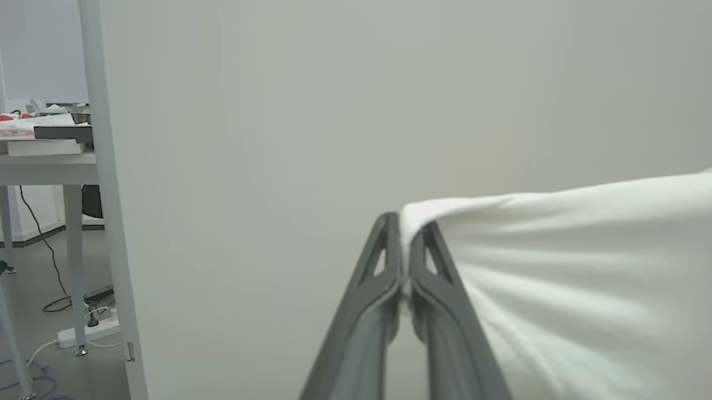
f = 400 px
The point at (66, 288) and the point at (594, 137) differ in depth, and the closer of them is the point at (594, 137).
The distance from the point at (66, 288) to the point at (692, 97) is 249 cm.
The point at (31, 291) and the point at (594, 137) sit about 246 cm from each other.
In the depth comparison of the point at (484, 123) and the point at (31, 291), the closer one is the point at (484, 123).
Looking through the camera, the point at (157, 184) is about 61 cm away.
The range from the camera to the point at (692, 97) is 60 cm.
